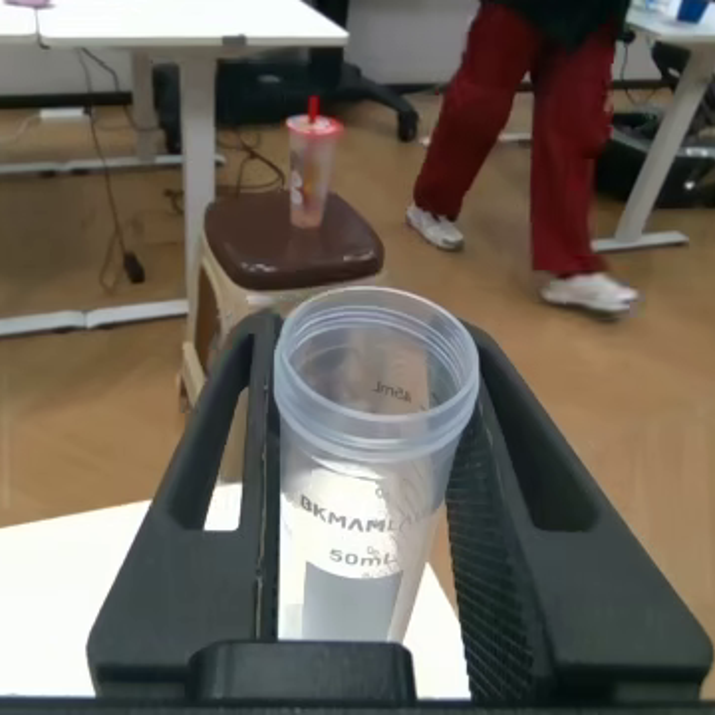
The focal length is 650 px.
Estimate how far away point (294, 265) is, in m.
1.045
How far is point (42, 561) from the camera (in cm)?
33.8
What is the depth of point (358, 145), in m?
2.625
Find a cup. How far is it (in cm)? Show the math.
Position in the image: (314, 130)
Endpoints: (314, 118), (314, 227)
Span in the image = 227 - 118 = 109 px
Real span ~ 18.2 cm
Depth = focal length * real span / span in the image = 650 * 18.2 / 109 = 108.5 cm
